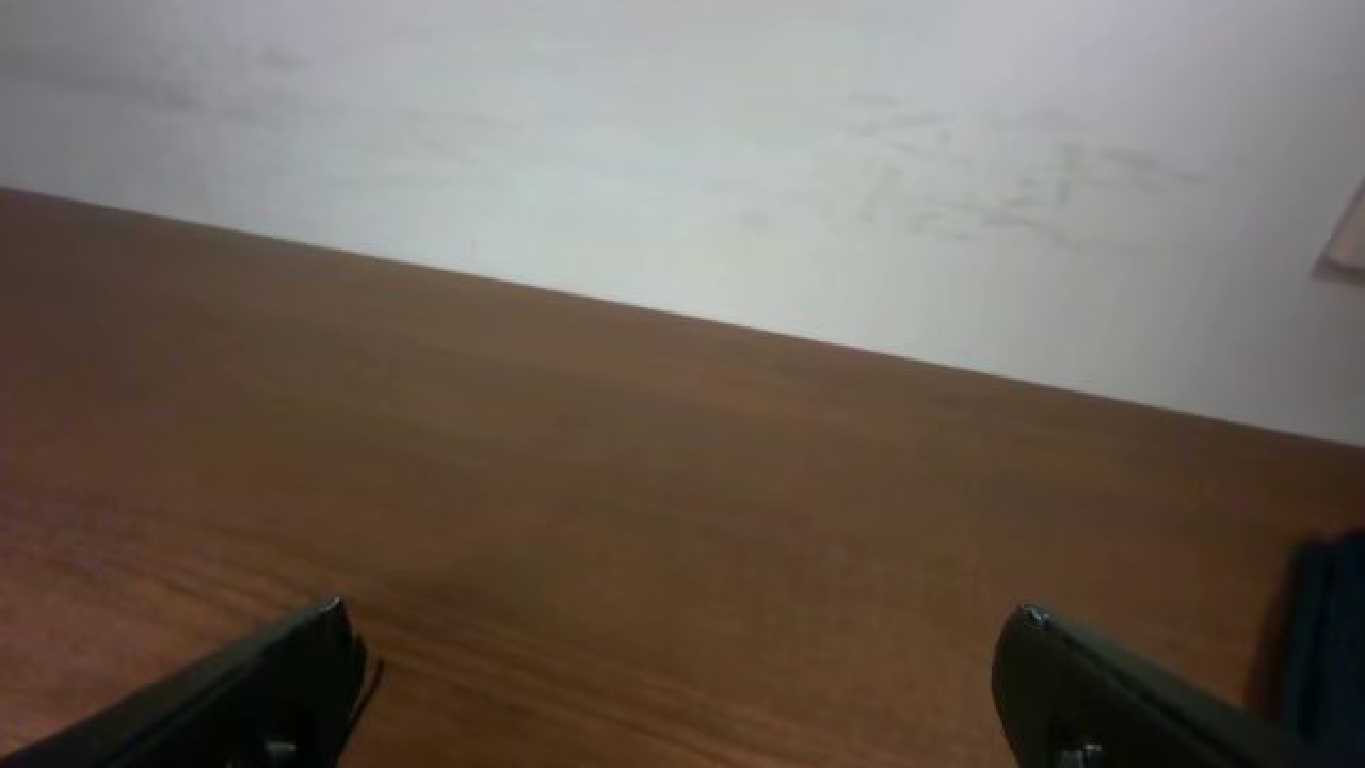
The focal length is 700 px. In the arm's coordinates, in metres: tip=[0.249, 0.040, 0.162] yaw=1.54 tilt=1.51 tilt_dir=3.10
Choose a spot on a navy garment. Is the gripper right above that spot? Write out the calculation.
Navy garment: at (1325, 660)
Where the gripper would land: below the picture
Gap right in the picture ≈ 0.328 m
Gap up in the picture ≈ 0.162 m
Picture right, in the arm's axes = (cos(yaw), sin(yaw)) = (cos(1.54), sin(1.54)) = (0.031, 1.000)
Picture up, in the arm's axes = (-sin(yaw), cos(yaw)) = (-1.000, 0.031)
Move = gap right * picture right + gap up * picture up = 0.328 * (0.031, 1.000) + 0.162 * (-1.000, 0.031) = (-0.152, 0.333) m
New position = tip + move = (0.249, 0.040) + (-0.152, 0.333) = (0.097, 0.373) m
Distance to move = sqrt((-0.152)^2 + 0.333^2) = 0.366 m
Lined up (within 0.02 m)? 0.366 >= 0.02, so no
